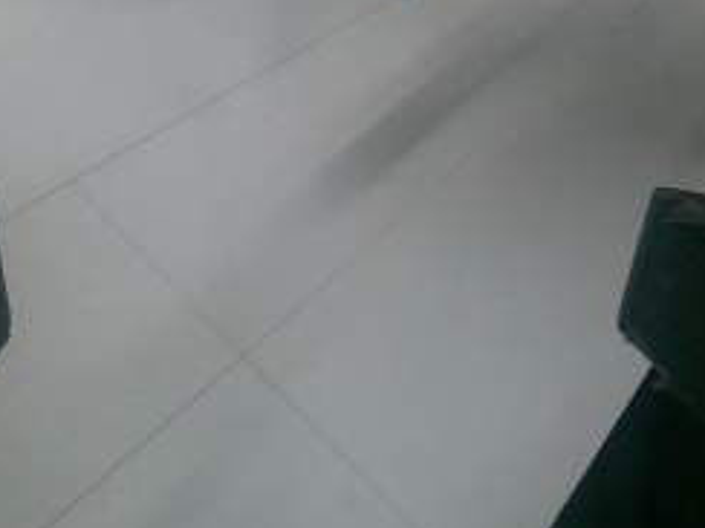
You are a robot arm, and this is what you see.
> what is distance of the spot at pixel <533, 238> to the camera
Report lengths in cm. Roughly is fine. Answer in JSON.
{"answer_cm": 27}
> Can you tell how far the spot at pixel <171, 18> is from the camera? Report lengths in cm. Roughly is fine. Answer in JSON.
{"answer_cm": 28}
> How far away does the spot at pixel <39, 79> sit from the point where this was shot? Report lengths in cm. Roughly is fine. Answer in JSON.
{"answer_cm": 24}
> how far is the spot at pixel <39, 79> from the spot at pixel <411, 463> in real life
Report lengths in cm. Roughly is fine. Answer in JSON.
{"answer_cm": 21}
